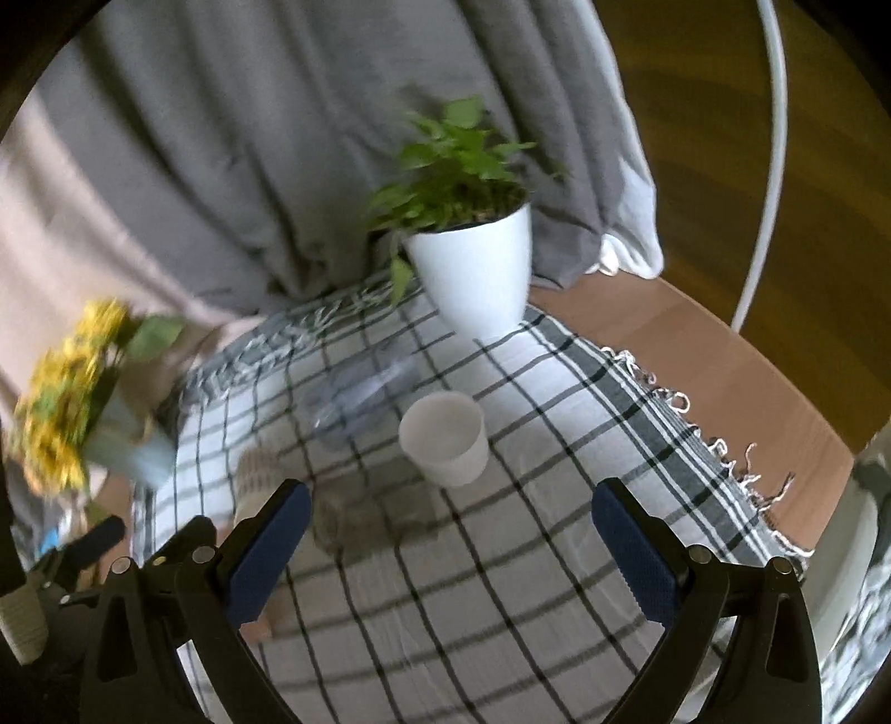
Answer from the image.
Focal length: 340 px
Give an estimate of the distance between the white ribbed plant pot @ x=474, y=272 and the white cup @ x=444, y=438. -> As the crow flies, the white ribbed plant pot @ x=474, y=272 to the white cup @ x=444, y=438 is 17.0 centimeters.
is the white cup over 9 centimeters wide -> No
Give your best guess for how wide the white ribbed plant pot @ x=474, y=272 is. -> In reality, the white ribbed plant pot @ x=474, y=272 is 12.0 centimeters wide.
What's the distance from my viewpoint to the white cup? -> The distance between the lens and the white cup is 26.7 centimeters.
